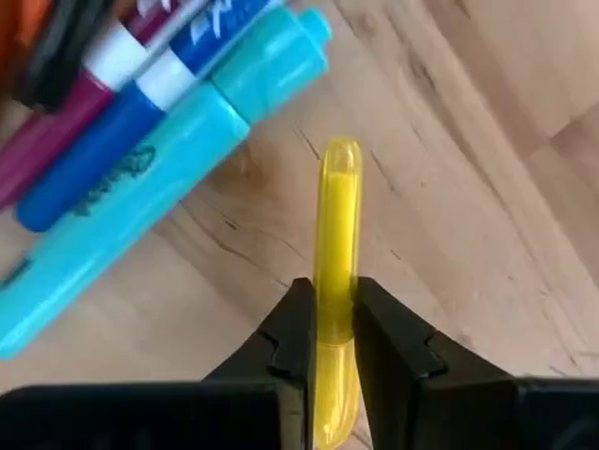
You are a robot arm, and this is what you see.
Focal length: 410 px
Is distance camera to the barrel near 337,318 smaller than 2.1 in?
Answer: No.
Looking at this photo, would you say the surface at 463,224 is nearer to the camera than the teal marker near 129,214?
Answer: No.
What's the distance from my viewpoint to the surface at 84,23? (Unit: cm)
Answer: 9.1 cm.
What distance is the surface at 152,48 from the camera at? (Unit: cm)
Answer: 9.7 cm.
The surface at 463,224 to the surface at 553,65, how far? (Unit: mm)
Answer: 51 mm.
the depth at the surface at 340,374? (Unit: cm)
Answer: 10.4 cm.
